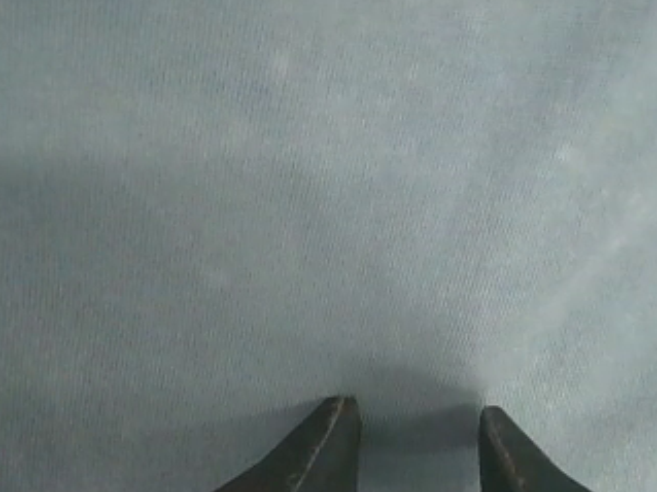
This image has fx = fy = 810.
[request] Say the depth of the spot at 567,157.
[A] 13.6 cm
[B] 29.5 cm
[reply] A
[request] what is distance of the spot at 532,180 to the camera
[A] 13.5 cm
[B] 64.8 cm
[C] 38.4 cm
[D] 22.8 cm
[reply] A
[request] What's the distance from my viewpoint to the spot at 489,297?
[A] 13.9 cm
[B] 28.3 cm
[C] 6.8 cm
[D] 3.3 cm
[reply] A
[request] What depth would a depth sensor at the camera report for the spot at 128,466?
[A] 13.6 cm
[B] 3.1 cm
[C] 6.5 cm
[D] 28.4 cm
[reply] A
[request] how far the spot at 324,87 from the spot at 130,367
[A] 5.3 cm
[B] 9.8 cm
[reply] A
